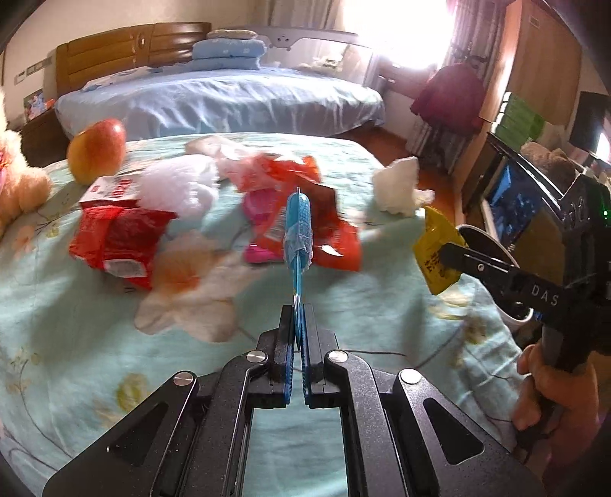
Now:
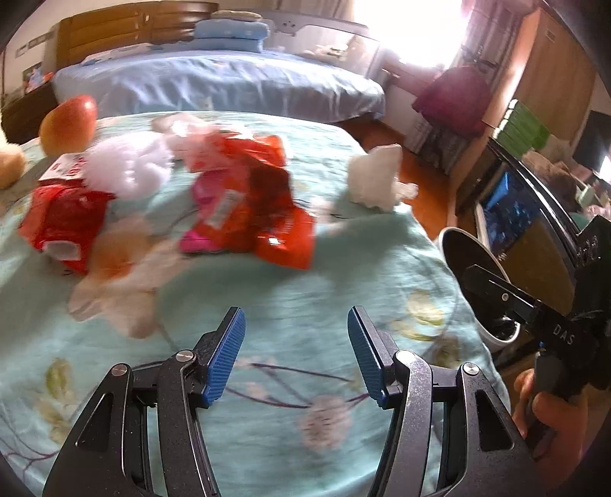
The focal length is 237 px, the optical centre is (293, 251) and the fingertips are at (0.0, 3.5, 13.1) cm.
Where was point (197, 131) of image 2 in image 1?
[246, 154]
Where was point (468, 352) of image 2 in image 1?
[491, 328]
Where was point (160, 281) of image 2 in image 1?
[234, 291]
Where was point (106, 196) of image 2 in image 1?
[169, 215]
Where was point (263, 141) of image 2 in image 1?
[301, 161]
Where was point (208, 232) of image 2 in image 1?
[269, 245]
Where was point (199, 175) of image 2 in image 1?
[246, 194]
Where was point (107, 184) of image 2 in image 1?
[170, 204]
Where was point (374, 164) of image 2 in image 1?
[396, 176]
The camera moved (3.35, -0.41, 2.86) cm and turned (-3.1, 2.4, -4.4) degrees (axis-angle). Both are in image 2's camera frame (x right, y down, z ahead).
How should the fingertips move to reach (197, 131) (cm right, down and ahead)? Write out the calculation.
Match in image 1: (246, 154)
Lens distortion: too large to triangulate
Estimated depth ≈ 16.2 cm
Right of the camera ≈ -7.8 cm
Down from the camera ≈ -9.7 cm
Offset = (right, down, depth) − fingertips = (-7.8, -9.7, 16.2) − (0.0, 3.5, 13.1) = (-7.8, -13.2, 3.1) cm
Between the fingers? no
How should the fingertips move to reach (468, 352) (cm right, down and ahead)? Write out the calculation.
Match in image 1: (491, 328)
Lens distortion: too large to triangulate
Estimated depth ≈ 14.5 cm
Right of the camera ≈ 14.8 cm
Down from the camera ≈ 8.5 cm
Offset = (right, down, depth) − fingertips = (14.8, 8.5, 14.5) − (0.0, 3.5, 13.1) = (14.8, 5.0, 1.4) cm
Between the fingers? no
